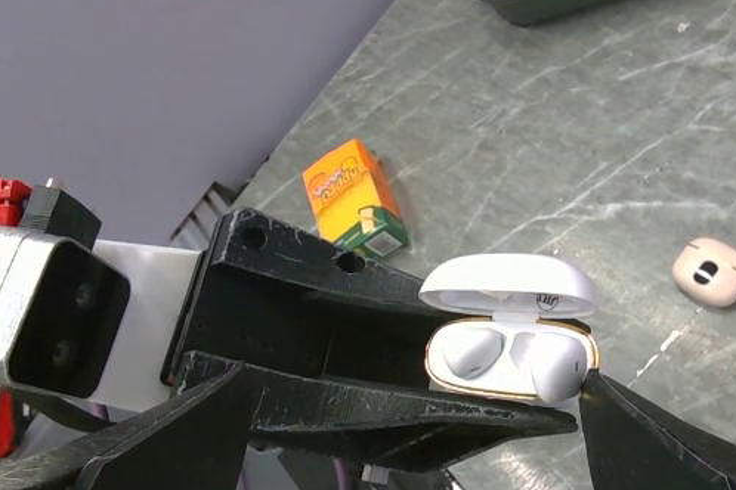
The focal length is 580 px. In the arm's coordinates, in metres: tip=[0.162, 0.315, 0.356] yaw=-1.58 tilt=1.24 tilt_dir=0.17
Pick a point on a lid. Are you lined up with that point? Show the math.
Lid: pixel (537, 285)
Spot straight below the gripper: (470, 404)
Error right in the picture ≈ 0.030 m
Error up in the picture ≈ 0.027 m
Picture right, in the arm's axes = (cos(yaw), sin(yaw)) = (cos(-1.58), sin(-1.58)) = (-0.009, -1.000)
Picture up, in the arm's axes = (-sin(yaw), cos(yaw)) = (1.000, -0.009)
Move = error right · picture right + error up · picture up = 0.030 · (-0.009, -1.000) + 0.027 · (1.000, -0.009) = (0.027, -0.030) m
Goal = tip + move = (0.162, 0.315) + (0.027, -0.030) = (0.189, 0.285) m
Length of the move = √(0.027² + (-0.030)²) = 0.040 m
Lined up (within 0.02 m)? 0.040 ≥ 0.02, so no
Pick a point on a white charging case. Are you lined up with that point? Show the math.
White charging case: pixel (507, 292)
Spot straight below the gripper: (470, 404)
Error right in the picture ≈ 0.020 m
Error up in the picture ≈ 0.027 m
Picture right, in the arm's axes = (cos(yaw), sin(yaw)) = (cos(-1.58), sin(-1.58)) = (-0.009, -1.000)
Picture up, in the arm's axes = (-sin(yaw), cos(yaw)) = (1.000, -0.009)
Move = error right · picture right + error up · picture up = 0.020 · (-0.009, -1.000) + 0.027 · (1.000, -0.009) = (0.027, -0.020) m
Goal = tip + move = (0.162, 0.315) + (0.027, -0.020) = (0.189, 0.295) m
Length of the move = √(0.027² + (-0.020)²) = 0.034 m
Lined up (within 0.02 m)? 0.034 ≥ 0.02, so no
